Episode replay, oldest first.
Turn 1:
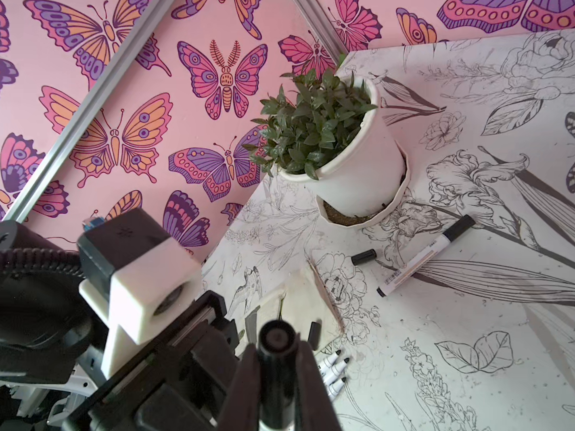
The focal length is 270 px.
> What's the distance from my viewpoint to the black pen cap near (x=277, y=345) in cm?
8.4 cm.
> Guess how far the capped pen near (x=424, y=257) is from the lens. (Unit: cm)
34.3 cm.
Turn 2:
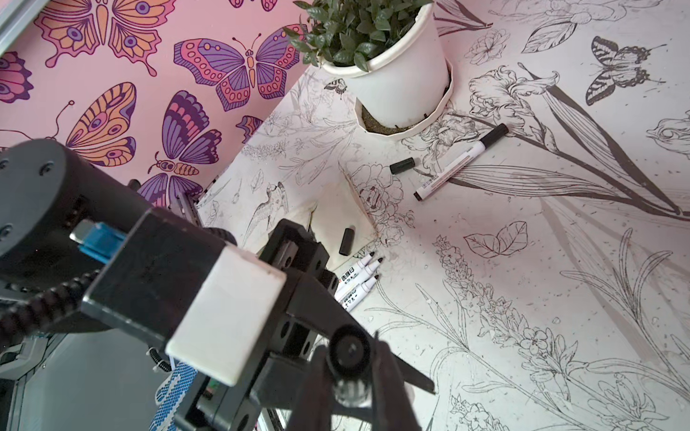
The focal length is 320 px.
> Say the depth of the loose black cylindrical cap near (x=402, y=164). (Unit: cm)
44.5 cm.
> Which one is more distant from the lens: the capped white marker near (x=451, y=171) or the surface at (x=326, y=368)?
The capped white marker near (x=451, y=171).
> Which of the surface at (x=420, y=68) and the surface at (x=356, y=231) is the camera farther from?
The surface at (x=356, y=231).
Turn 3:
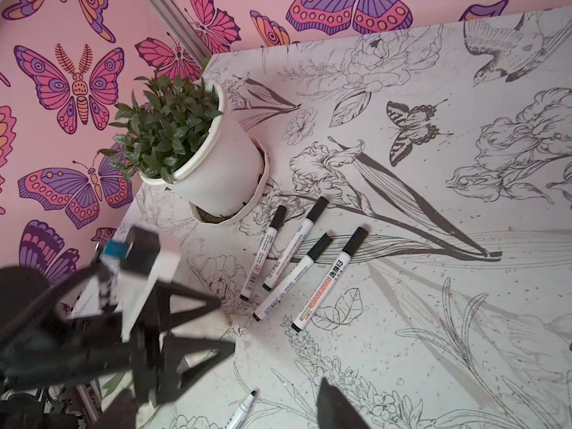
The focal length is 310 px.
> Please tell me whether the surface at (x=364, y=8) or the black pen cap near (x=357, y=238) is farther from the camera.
The surface at (x=364, y=8).
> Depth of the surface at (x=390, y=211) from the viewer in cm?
39.9 cm.
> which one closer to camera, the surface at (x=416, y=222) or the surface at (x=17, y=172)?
The surface at (x=416, y=222).
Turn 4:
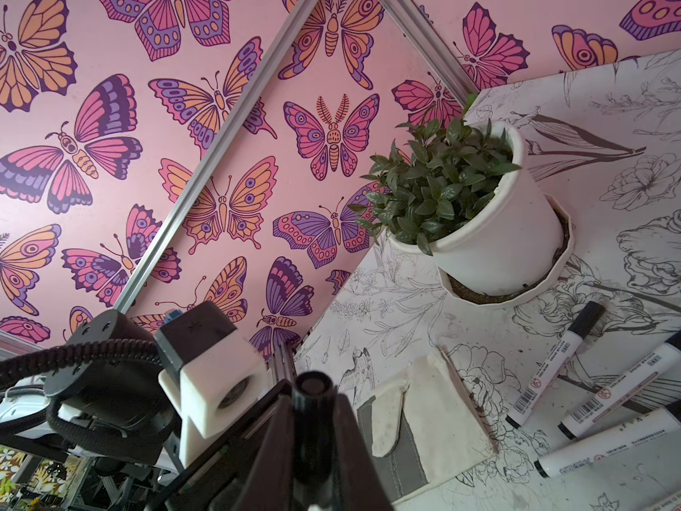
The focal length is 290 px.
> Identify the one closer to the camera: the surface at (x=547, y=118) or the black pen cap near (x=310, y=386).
The black pen cap near (x=310, y=386).
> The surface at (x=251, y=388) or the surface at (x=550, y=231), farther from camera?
The surface at (x=550, y=231).
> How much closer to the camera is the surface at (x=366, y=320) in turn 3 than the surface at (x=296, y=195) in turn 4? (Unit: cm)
29.5 cm.
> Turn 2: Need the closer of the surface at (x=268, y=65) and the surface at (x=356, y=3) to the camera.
The surface at (x=356, y=3).
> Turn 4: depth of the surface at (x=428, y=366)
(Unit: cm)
41.0 cm.
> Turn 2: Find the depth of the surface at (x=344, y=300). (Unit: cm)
41.7 cm.
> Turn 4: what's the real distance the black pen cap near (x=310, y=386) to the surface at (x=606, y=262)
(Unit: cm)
36.7 cm.
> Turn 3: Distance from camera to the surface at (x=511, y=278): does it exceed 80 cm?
No.
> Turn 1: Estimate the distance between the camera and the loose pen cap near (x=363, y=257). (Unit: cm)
40.0 cm.
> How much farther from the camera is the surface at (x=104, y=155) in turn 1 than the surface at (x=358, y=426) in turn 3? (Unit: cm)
50.3 cm.
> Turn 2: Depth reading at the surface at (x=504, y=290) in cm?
33.4 cm.
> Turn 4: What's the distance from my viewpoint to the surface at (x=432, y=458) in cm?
34.8 cm.
